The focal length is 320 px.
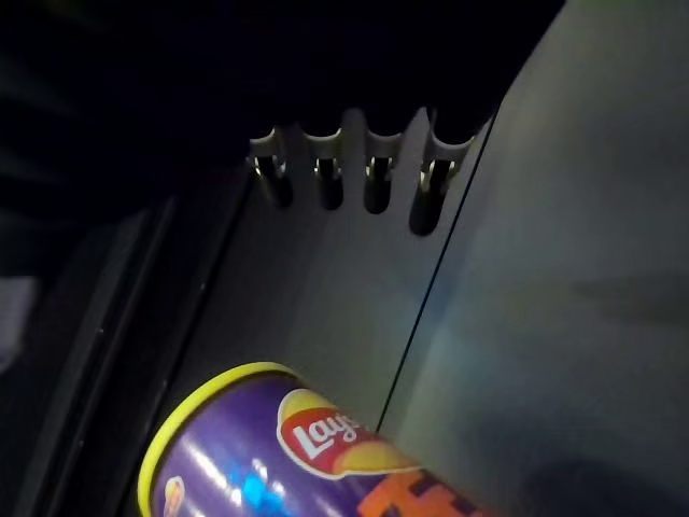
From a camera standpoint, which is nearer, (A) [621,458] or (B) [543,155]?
(A) [621,458]

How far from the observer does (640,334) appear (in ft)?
0.50

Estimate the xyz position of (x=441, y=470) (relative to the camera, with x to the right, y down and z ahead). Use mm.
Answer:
(61, 116, 190)

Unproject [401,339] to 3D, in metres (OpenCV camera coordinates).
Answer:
(0.046, 0.049, 0.231)

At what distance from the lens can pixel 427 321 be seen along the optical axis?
0.731ft

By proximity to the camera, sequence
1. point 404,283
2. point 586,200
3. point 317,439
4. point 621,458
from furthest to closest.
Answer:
point 404,283, point 586,200, point 621,458, point 317,439

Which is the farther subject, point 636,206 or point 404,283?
point 404,283

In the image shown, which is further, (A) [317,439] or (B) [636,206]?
(B) [636,206]

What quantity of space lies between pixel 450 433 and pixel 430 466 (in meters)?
0.02

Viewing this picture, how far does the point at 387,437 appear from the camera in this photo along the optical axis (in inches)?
8.52

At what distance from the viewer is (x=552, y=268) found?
0.603 ft

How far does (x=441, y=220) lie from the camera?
239 millimetres

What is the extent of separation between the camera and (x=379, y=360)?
23.7 cm

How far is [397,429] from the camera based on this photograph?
0.21 meters

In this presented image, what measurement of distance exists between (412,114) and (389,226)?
189 millimetres

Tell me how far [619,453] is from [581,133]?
17.4cm

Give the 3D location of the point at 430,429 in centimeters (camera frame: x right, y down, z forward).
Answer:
(5.8, 9.7, 20.1)

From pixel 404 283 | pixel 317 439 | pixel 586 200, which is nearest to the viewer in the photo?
pixel 317 439

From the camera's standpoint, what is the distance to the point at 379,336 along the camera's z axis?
0.799ft

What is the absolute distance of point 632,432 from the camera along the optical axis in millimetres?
144

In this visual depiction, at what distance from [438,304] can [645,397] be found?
0.11 m

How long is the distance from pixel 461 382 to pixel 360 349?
79mm

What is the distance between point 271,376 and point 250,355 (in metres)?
0.22
